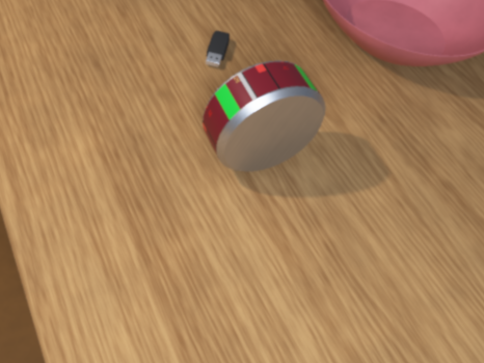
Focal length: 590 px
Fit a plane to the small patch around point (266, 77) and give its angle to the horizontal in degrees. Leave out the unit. 9
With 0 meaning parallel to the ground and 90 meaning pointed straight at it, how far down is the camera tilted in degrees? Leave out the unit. 52
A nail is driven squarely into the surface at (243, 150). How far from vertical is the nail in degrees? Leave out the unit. 90
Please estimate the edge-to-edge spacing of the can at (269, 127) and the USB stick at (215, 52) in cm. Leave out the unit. 7.9
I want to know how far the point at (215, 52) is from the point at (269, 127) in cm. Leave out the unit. 13.7
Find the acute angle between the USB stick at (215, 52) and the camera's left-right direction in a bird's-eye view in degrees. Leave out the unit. 79
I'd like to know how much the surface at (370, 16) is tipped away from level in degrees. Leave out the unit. 0
